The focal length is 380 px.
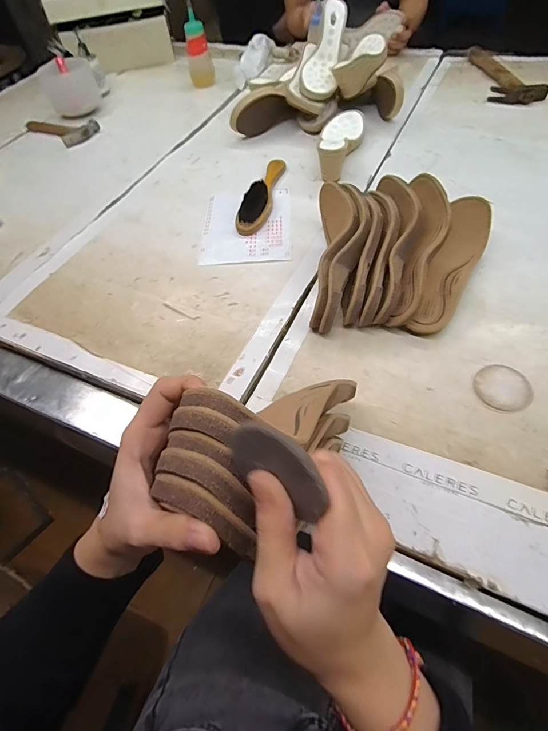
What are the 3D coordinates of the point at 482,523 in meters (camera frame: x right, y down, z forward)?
(0.192, 0.145, 0.354)

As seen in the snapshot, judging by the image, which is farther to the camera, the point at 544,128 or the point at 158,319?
the point at 544,128

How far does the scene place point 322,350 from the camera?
1.614 ft

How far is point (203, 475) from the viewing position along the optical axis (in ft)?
0.643

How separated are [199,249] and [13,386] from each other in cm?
33.6

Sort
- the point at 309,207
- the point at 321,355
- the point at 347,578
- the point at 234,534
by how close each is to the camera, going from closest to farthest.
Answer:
the point at 347,578 < the point at 234,534 < the point at 321,355 < the point at 309,207

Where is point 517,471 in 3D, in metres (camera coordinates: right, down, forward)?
(0.239, 0.104, 0.375)

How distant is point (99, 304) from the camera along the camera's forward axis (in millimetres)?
564

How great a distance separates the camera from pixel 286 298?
1.780 ft

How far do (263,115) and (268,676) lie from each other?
962 millimetres

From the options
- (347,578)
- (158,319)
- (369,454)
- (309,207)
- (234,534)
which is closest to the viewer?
(347,578)

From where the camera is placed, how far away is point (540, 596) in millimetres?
317

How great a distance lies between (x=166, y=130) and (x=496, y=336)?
33.23 inches

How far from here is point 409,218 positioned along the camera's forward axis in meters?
0.499

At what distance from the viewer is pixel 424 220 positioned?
0.515 metres

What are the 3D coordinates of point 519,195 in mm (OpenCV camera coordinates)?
(394, -273, 616)

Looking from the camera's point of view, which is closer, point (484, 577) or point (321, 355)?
point (484, 577)

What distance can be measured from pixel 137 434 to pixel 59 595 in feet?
0.447

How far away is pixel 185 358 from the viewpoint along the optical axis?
498 mm

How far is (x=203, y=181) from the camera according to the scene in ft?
2.493

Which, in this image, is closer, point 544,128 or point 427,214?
point 427,214

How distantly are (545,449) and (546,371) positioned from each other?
0.102m

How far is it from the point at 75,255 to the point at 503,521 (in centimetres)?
70.4
